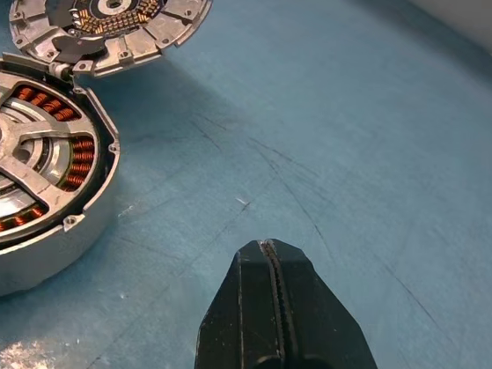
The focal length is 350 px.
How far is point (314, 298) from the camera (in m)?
0.070
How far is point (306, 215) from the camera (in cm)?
18.4
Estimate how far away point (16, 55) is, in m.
0.143
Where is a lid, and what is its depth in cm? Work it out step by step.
Pixel: (101, 37)
Edges: (13, 38), (187, 38)
Apparent span = 187 - 13 = 174 px
Actual span: about 8.3 cm
Depth = focal length * actual span / apparent span = 350 * 8.3 / 174 = 16.7 cm
